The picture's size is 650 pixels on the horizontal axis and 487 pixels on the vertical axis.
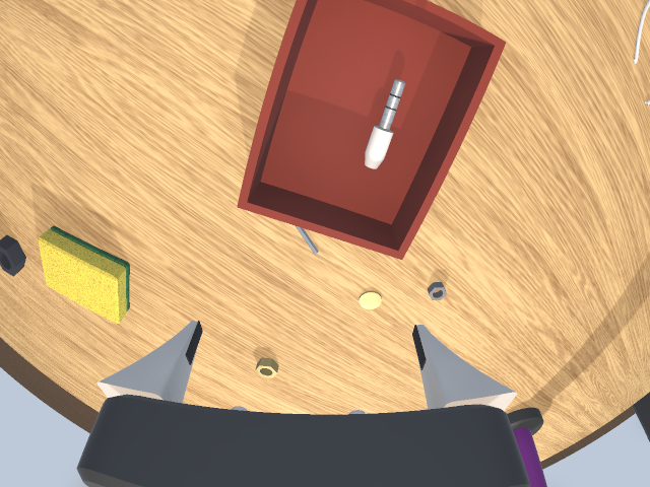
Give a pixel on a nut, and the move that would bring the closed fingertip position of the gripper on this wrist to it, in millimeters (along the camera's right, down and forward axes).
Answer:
(439, 293), offset (98, 2, 108)

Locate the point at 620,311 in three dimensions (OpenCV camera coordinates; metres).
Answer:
(0.330, 0.077, 0.253)

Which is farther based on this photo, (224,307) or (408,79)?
(224,307)

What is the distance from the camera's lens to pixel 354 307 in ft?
0.844

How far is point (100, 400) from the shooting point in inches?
16.17

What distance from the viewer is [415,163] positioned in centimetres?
19.1

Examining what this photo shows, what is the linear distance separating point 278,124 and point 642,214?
31.7 centimetres

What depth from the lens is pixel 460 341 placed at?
27.4cm

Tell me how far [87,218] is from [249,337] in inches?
7.12

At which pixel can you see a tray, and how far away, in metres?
(348, 109), 0.176 metres

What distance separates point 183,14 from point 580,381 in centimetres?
56.9

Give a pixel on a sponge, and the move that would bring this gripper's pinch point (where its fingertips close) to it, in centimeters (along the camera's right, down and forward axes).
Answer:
[85, 274], offset (-19.8, -1.0, 9.3)

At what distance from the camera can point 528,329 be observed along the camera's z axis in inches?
10.44

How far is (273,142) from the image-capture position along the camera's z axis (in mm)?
189

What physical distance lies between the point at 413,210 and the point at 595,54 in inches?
6.94

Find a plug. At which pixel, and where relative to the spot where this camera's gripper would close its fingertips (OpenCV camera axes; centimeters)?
[383,129], offset (4.1, -10.1, 3.9)

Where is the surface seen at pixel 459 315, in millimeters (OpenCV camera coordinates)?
(115, 61, 257)

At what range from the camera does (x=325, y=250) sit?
23.0cm

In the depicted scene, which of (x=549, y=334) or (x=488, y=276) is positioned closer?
(x=488, y=276)

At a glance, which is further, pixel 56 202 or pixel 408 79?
pixel 56 202

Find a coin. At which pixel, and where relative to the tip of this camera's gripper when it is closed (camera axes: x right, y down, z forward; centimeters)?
(370, 299), offset (4.3, 0.7, 11.5)

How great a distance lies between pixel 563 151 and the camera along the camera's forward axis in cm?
17.8
